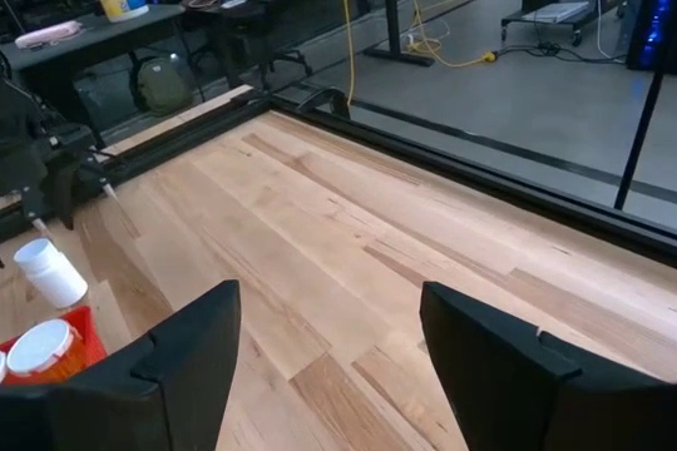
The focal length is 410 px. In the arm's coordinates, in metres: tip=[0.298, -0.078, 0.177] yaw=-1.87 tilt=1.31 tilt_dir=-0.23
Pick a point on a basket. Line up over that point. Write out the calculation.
Basket: pixel (88, 332)
Where the gripper would land: below the picture
Gap right in the picture ~ -0.219 m
Gap up in the picture ~ 0.132 m
Picture right, in the arm's axes = (cos(yaw), sin(yaw)) = (cos(-1.87), sin(-1.87)) = (-0.295, -0.956)
Picture up, in the arm's axes = (-sin(yaw), cos(yaw)) = (0.956, -0.295)
Move = gap right * picture right + gap up * picture up = -0.219 * (-0.295, -0.956) + 0.132 * (0.956, -0.295) = (0.191, 0.170) m
Goal = tip + move = (0.298, -0.078) + (0.191, 0.170) = (0.489, 0.092) m
Distance to move = sqrt(0.191**2 + 0.170**2) = 0.256 m
Lined up to begin with (within 0.02 m)? 0.256 >= 0.02, so no
